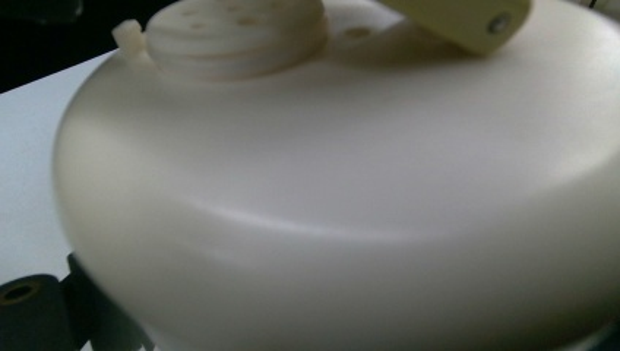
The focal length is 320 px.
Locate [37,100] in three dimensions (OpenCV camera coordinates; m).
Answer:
(-0.255, -0.070, 0.295)

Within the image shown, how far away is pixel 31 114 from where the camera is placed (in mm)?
276

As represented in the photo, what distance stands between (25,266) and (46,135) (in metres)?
0.14

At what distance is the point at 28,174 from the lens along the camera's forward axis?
21.4 cm

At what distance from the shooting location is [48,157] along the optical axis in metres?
0.23

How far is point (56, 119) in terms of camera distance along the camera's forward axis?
26.6 centimetres

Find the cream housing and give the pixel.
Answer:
(350, 204)

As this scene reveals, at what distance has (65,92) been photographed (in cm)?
30.2

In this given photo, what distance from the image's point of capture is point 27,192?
201 mm

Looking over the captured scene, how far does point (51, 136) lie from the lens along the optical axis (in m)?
0.25

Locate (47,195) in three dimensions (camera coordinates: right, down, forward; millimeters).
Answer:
(-164, 13, 197)

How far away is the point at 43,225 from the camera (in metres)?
0.18
